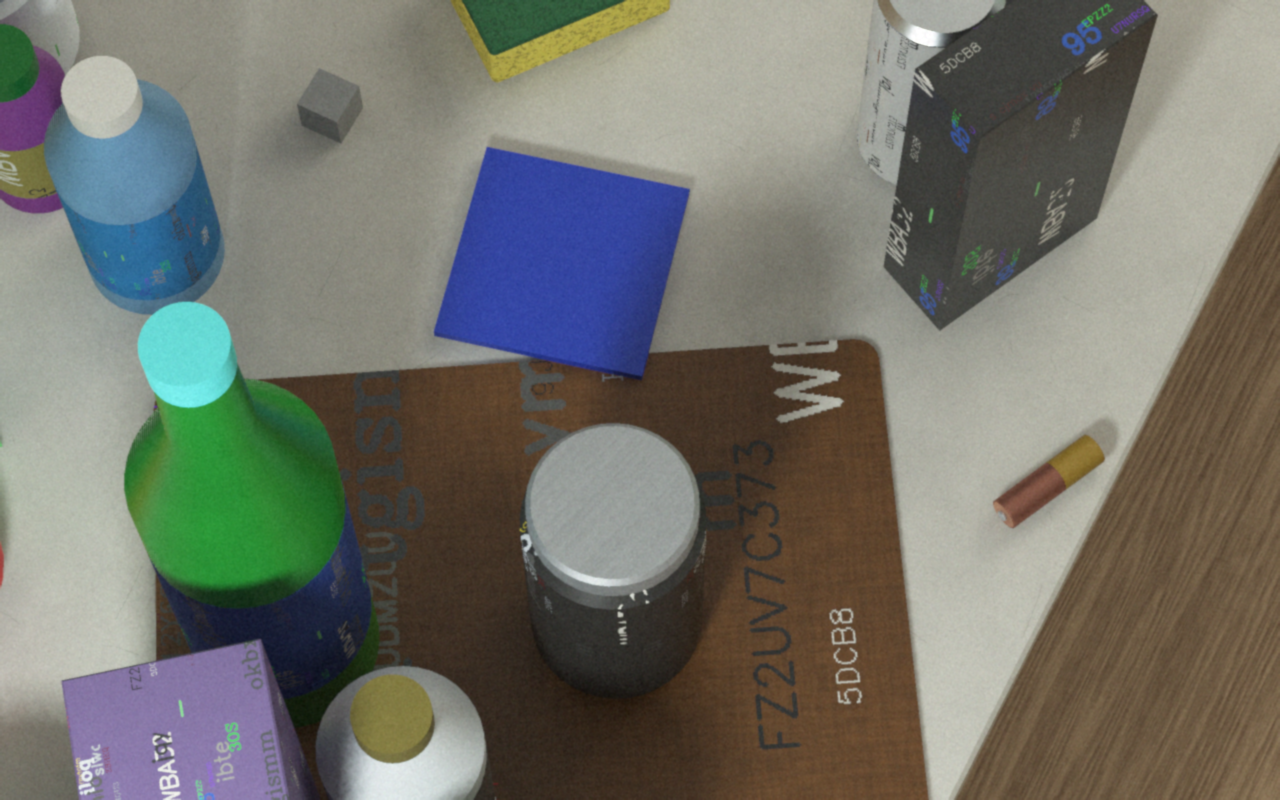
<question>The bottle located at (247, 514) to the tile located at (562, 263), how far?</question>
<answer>0.30 m</answer>
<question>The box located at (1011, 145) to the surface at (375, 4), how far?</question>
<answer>0.34 m</answer>
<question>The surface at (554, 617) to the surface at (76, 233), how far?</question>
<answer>0.27 m</answer>
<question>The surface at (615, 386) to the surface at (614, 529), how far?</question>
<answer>0.18 m</answer>
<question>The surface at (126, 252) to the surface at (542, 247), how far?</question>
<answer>0.18 m</answer>
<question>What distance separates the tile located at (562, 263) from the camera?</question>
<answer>1.32 m</answer>
